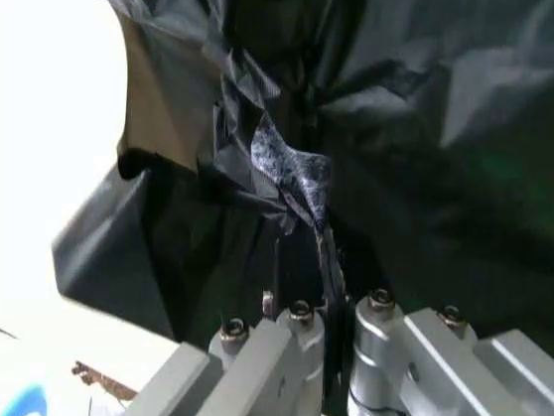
sensor-to-surface at (68, 242) distance:
183mm
the surface at (36, 52) distance to camera:
280mm
estimated 3D distance, the surface at (36, 52) to the surface at (76, 273):
191mm
the surface at (77, 330) range from camera:
522mm
depth reading for the surface at (18, 108):
323mm
